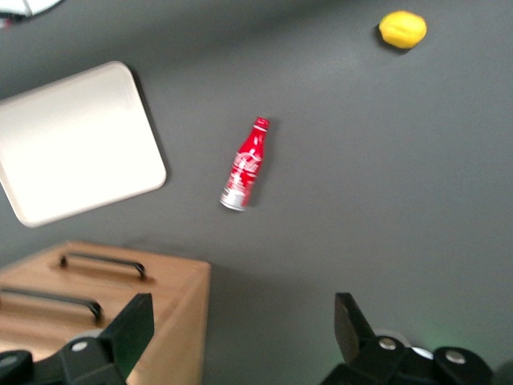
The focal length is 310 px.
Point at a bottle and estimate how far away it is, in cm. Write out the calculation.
Location: (236, 194)
Endpoints: (231, 208), (263, 118)
Size in pixels = √((263 − 231)² + (208 − 118)²) = 96 px
Actual size ≈ 18.5 cm
Distance from the camera = focal length × actual size ÷ size in pixels = 310 × 18.5 ÷ 96 = 59.7 cm
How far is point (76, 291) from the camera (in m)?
0.486
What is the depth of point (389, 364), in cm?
8.6
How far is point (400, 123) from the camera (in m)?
0.583
